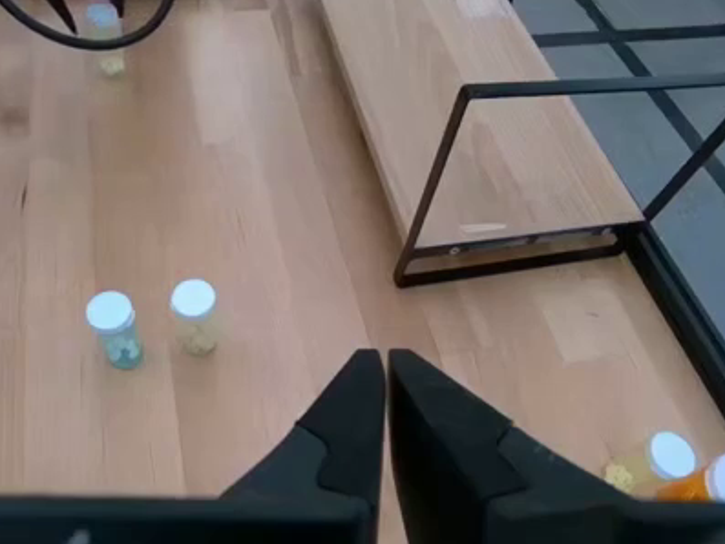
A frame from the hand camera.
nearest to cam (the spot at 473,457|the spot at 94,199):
spot at 473,457
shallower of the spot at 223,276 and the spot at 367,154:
spot at 223,276
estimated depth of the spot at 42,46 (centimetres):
54.5
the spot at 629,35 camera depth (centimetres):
224.4
